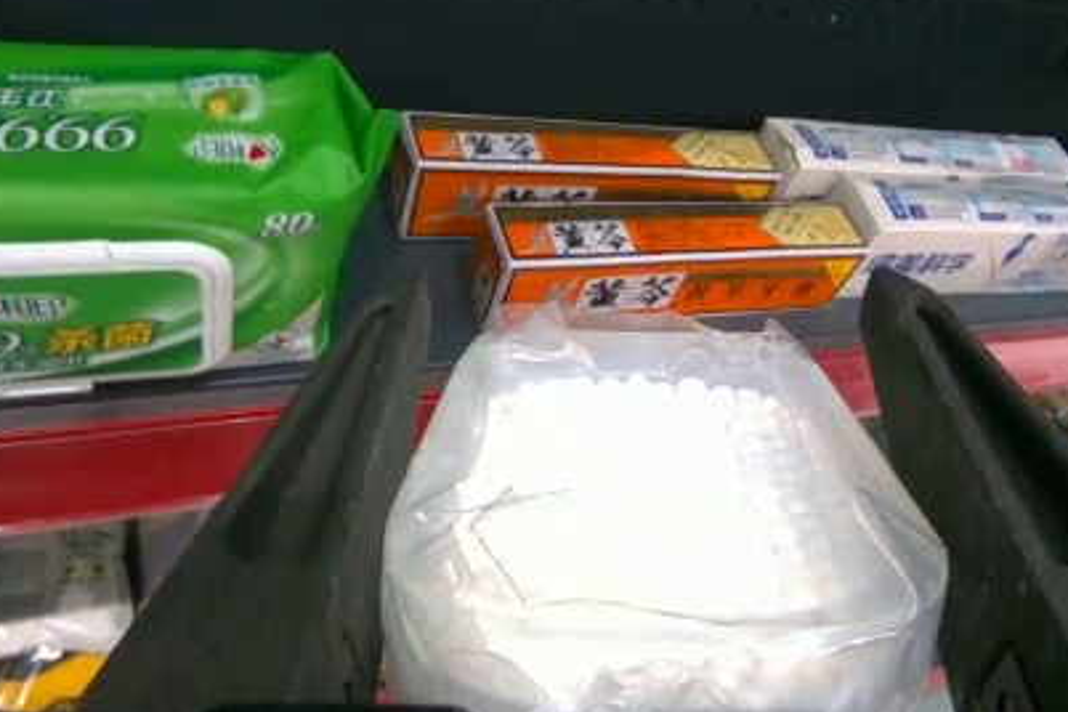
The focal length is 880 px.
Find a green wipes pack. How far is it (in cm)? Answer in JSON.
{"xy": [35, 216], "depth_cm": 23.2}
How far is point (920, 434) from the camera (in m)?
0.110
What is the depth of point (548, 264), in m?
0.345
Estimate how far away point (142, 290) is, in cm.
25.7
